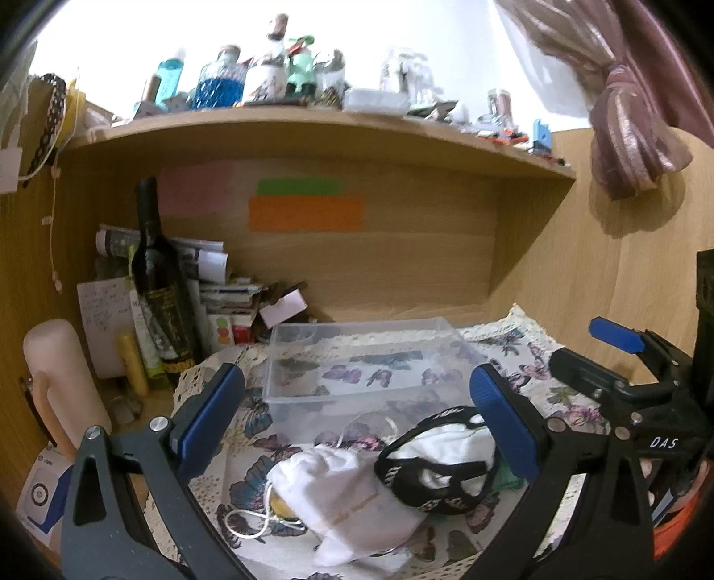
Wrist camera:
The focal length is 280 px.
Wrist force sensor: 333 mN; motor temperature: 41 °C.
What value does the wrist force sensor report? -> 333 mN
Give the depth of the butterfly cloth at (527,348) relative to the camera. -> The butterfly cloth at (527,348) sits 41.6cm from the camera.
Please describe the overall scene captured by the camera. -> The photo shows a wooden nook with a curved upper shelf holding assorted small bottles and other items. Below it, a clear plastic container, a white pouch and a black and white fabric item rest on a cloth printed with butterflies, while a dark wine bottle and a stack of papers stand to the left. Dark gripper arms with blue pads extend into the foreground, and a shiny pinkish curtain hangs at the upper right.
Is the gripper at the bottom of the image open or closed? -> The gripper is open.
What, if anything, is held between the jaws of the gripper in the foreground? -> Nothing is being held.
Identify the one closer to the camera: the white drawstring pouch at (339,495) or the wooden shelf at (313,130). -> Checking the white drawstring pouch at (339,495) against the wooden shelf at (313,130), the one with less depth is the white drawstring pouch.
